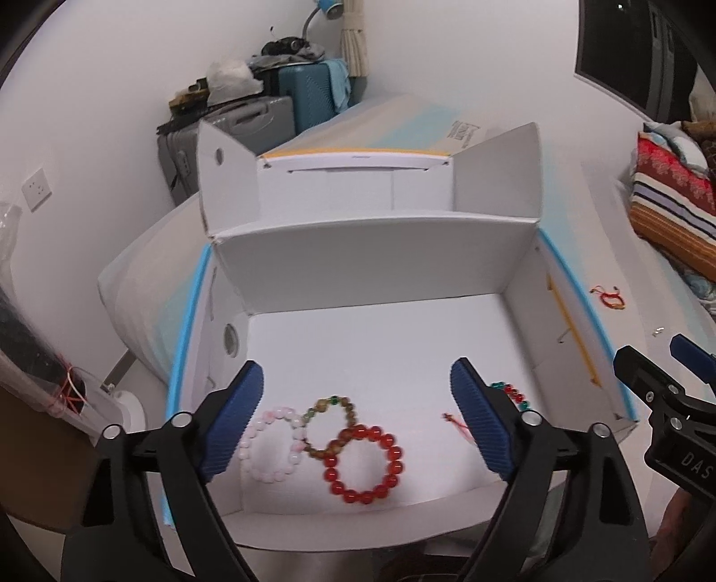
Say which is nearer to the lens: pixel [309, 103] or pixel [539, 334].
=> pixel [539, 334]
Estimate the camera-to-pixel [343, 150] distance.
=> around 41.7 cm
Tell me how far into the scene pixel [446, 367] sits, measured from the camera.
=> around 27.0 cm
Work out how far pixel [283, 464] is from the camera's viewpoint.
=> around 20.9 cm
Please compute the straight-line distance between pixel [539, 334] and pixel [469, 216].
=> around 15.3 cm
